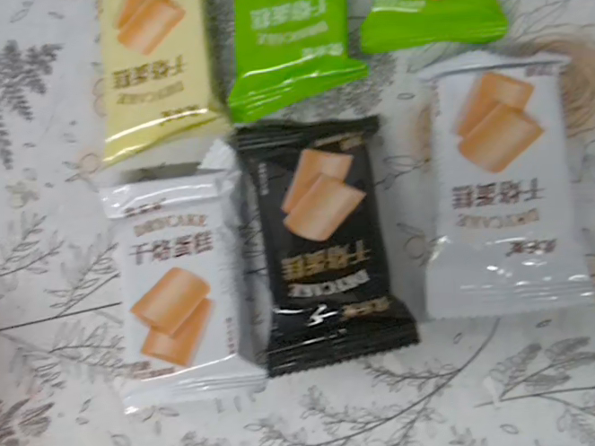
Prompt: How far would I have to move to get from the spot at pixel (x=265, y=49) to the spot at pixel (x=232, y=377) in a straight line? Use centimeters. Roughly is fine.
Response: Approximately 11 cm

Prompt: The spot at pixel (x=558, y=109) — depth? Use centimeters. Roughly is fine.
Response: Approximately 21 cm

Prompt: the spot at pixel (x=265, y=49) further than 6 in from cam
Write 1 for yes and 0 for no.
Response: 1

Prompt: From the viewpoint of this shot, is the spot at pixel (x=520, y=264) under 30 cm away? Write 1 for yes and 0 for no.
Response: 1

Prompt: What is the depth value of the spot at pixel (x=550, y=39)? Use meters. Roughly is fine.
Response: Approximately 0.23 m

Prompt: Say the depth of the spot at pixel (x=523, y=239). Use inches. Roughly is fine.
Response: Approximately 8 in

